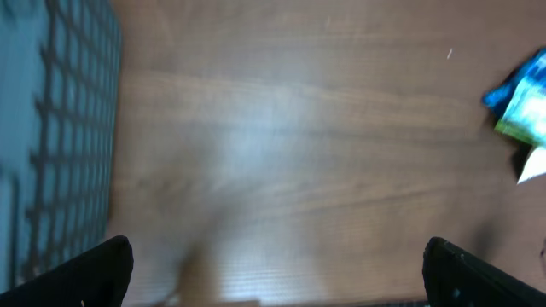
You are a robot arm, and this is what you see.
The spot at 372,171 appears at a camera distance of 482 mm.
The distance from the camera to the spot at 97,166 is 315 mm.
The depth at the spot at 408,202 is 495 mm.
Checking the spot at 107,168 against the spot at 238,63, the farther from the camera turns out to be the spot at 238,63.
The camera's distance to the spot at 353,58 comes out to 480 mm.
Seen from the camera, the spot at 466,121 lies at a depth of 524 mm.
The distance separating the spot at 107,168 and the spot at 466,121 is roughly 612 mm.
